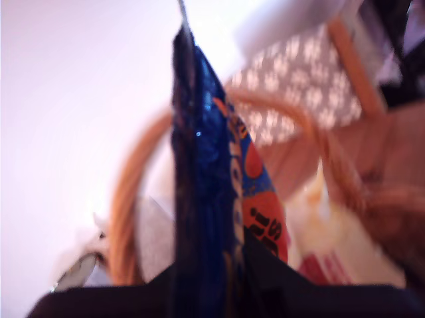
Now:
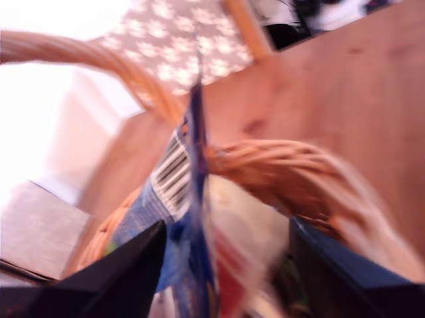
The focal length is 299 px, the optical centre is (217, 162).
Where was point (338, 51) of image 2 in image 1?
out of view
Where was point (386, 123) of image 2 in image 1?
out of view
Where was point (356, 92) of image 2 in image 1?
out of view
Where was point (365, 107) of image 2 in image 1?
out of view
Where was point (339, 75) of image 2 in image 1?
out of view
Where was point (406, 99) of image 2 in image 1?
out of view
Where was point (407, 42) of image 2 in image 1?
out of view
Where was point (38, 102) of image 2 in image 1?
hidden
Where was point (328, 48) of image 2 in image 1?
out of view
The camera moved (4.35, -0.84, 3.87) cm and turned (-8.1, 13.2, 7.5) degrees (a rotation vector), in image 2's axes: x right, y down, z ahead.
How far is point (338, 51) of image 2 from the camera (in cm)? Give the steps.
Match in image 1: out of view, so can't triangulate
Depth ≈ 38.7 cm
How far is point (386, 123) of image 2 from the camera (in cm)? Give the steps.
Match in image 1: out of view, so can't triangulate
Depth ≈ 28.1 cm
